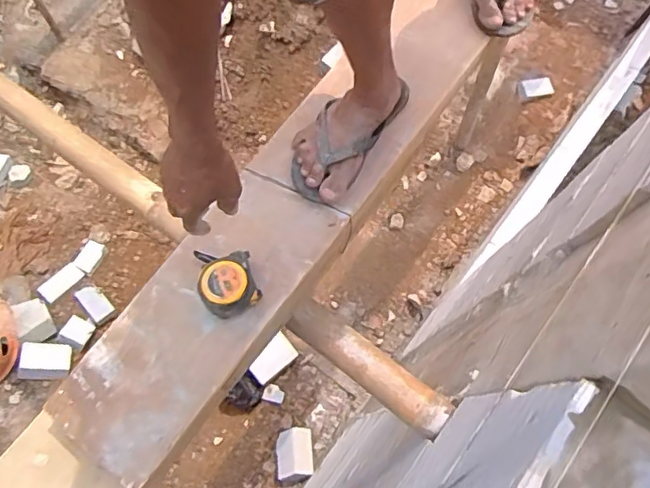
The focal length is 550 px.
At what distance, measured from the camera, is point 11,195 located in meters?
2.380

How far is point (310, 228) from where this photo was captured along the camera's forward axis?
0.773 metres

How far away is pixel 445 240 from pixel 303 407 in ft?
3.227

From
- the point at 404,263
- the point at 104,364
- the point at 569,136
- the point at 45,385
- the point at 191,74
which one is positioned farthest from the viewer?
the point at 404,263

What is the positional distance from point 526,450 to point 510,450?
3.5 centimetres

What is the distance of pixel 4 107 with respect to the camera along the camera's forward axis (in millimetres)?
993

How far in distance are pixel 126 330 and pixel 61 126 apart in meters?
0.459

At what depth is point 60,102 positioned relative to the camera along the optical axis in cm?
258.7

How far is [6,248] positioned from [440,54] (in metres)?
2.094

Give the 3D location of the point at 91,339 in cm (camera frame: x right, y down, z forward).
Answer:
(-95.7, 39.2, 224.1)

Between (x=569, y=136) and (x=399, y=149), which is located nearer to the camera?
(x=399, y=149)

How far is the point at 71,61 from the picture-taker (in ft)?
8.510

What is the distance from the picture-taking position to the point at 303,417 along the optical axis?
229.6cm

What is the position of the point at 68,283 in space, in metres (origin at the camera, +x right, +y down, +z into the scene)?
(-1.065, 0.163, 2.264)

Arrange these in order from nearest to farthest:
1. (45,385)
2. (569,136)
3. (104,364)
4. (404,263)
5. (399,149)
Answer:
(104,364) → (399,149) → (45,385) → (569,136) → (404,263)

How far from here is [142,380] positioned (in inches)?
27.93

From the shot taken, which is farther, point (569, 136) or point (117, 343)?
point (569, 136)

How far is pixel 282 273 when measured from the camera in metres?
0.754

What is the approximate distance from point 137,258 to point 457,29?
190.9cm

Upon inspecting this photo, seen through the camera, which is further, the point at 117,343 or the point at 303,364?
the point at 303,364

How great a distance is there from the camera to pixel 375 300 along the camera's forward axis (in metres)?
2.475

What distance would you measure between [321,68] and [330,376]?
1.433 meters

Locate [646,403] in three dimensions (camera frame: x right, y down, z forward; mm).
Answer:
(249, 124, 433)
